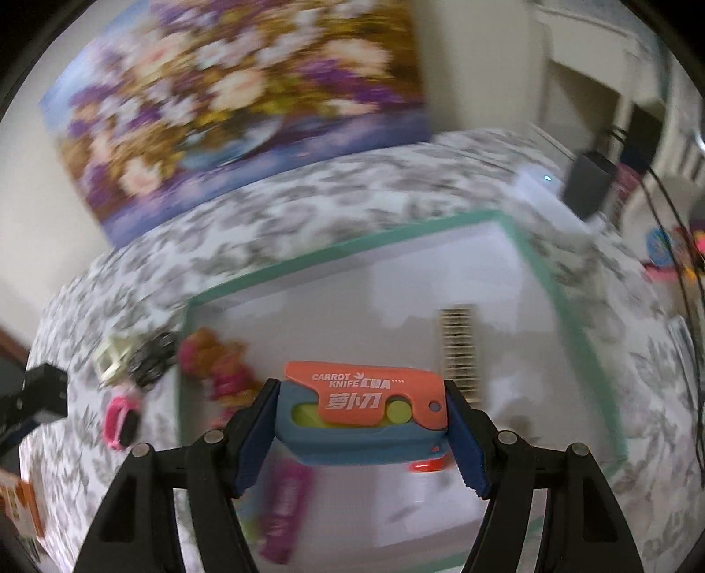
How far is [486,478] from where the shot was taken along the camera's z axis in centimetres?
6.2

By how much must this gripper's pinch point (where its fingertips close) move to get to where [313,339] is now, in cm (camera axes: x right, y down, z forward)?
(-3.4, -1.5, 7.3)

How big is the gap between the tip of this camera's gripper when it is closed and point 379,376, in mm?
24

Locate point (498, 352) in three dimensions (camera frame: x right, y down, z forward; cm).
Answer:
(10.1, 3.0, 17.4)

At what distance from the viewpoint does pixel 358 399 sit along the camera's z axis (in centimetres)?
10.2

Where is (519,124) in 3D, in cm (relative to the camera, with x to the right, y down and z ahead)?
(32.4, -37.2, 37.3)

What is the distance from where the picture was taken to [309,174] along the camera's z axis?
0.33 meters

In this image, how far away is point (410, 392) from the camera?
0.10 m

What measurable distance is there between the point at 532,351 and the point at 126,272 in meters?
0.53

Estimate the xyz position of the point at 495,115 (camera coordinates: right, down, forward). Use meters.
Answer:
(0.263, -0.371, 0.366)

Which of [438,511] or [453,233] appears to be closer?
[438,511]

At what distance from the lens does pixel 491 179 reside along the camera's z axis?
0.27 meters

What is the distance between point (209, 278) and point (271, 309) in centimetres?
9.7

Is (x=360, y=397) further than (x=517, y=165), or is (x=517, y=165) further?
(x=517, y=165)

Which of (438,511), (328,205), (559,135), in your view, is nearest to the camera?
(438,511)

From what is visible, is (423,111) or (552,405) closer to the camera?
(552,405)

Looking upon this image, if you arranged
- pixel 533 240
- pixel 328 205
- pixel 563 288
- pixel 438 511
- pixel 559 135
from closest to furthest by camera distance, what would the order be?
pixel 438 511, pixel 563 288, pixel 533 240, pixel 328 205, pixel 559 135

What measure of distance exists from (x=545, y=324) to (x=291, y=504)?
8.85 inches

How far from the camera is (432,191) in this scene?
0.27m

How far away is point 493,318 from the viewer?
188 mm

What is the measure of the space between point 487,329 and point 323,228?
0.18 meters

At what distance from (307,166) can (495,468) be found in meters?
0.39

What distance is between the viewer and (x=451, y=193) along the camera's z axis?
0.873 ft

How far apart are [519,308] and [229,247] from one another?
29.5cm

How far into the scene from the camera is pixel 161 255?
306 millimetres

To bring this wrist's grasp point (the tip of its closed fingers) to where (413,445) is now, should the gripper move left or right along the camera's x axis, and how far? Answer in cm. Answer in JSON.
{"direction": "right", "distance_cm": 2.1}

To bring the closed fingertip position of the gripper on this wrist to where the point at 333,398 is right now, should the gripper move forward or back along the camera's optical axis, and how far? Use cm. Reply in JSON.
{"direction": "back", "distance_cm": 2.7}
